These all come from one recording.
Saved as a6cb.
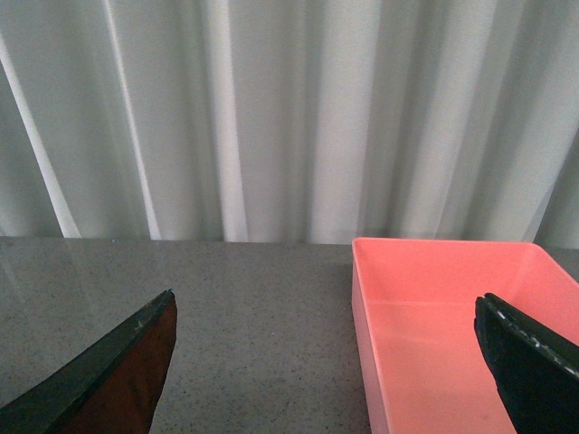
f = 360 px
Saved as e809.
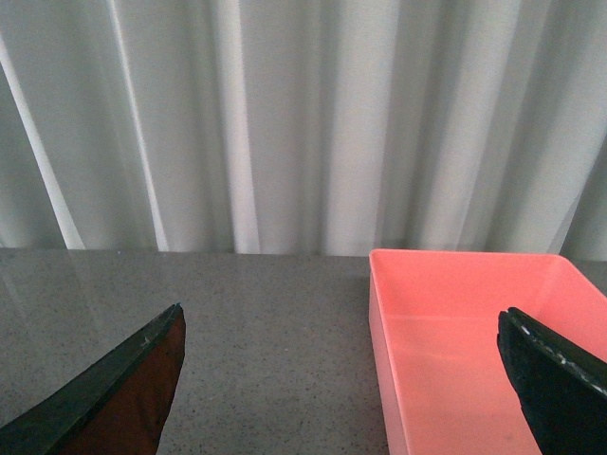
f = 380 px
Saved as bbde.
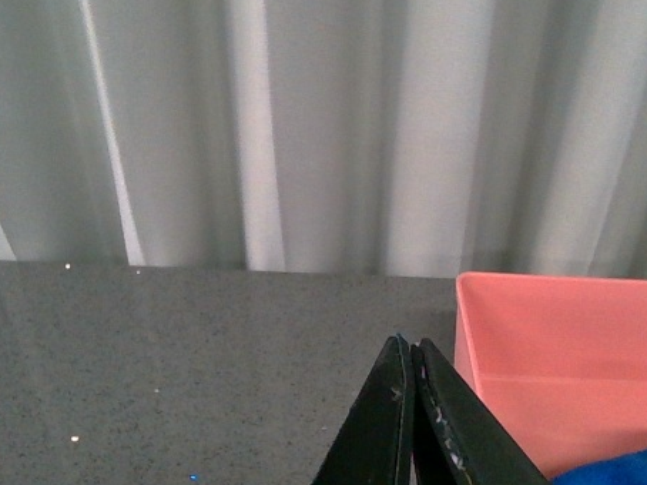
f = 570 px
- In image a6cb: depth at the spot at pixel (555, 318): 42.1 cm
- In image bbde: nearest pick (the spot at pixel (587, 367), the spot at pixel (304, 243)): The spot at pixel (587, 367)
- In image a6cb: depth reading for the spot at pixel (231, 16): 46.7 cm
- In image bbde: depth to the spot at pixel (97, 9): 50.2 cm
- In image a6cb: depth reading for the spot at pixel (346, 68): 50.9 cm
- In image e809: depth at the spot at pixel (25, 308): 53.4 cm
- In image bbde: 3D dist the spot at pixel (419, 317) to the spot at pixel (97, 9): 41.7 cm
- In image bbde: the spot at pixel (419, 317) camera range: 57.5 cm
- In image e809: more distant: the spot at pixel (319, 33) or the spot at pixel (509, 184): The spot at pixel (509, 184)
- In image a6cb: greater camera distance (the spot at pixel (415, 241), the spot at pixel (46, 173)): The spot at pixel (46, 173)
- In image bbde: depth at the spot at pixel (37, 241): 67.1 cm
